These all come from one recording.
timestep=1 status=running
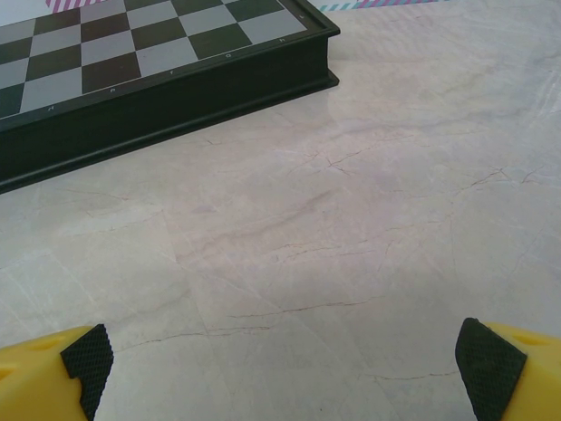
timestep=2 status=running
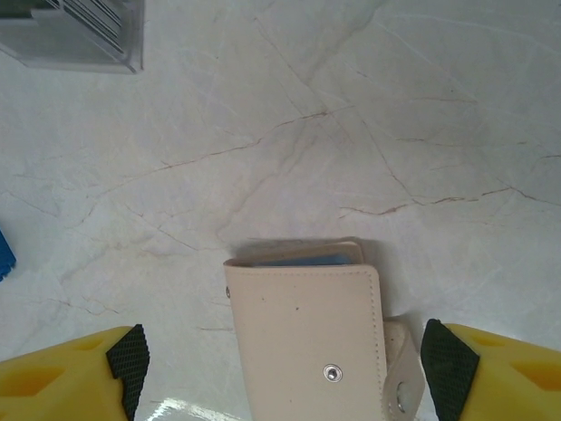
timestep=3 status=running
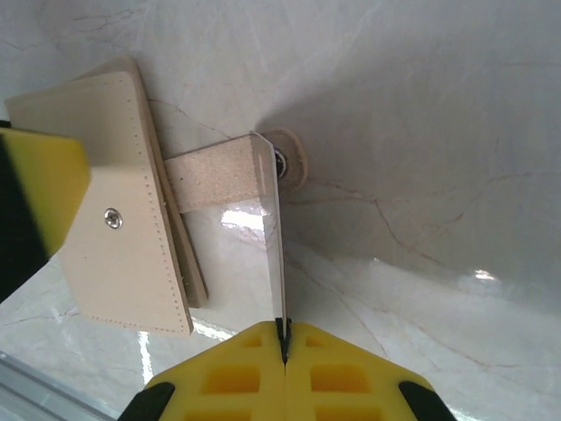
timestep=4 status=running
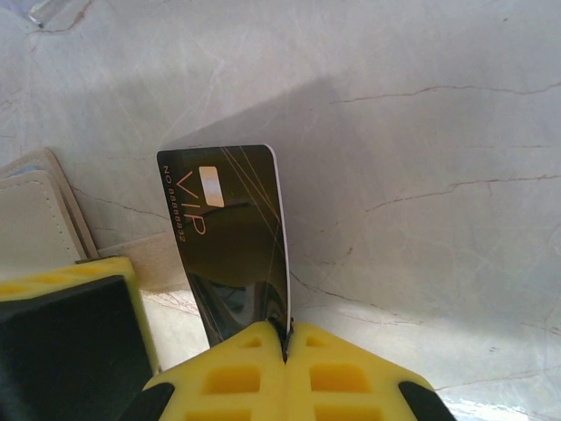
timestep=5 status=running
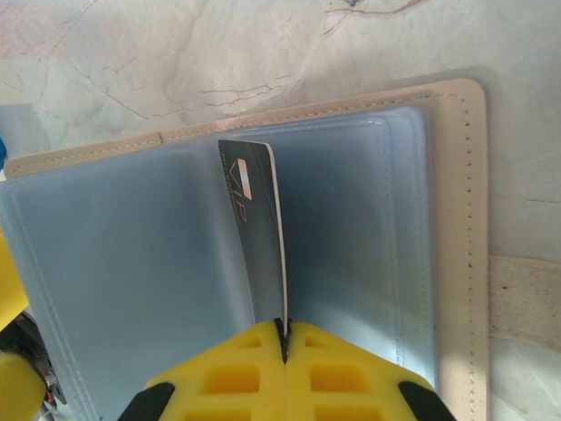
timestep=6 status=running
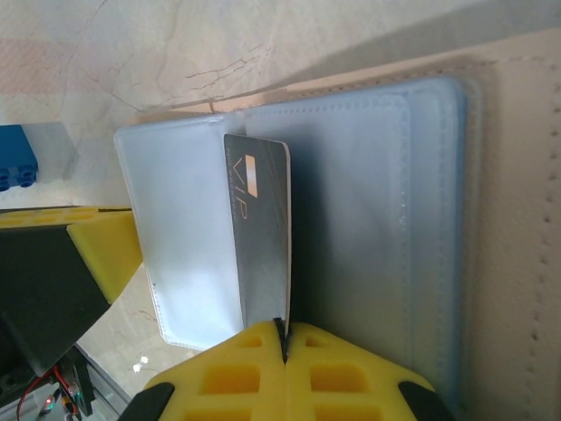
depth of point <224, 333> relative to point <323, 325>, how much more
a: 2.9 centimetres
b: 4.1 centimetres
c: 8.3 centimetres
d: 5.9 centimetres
b

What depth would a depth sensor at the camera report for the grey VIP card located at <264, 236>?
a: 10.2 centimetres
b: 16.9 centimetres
a

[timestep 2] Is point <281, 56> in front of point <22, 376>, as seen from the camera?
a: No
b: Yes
a

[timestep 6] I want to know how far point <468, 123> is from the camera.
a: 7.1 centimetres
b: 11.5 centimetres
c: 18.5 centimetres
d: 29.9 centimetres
a

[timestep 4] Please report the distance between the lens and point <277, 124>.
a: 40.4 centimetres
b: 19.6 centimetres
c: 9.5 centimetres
c

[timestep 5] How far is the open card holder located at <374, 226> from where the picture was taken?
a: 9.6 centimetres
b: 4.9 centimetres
a

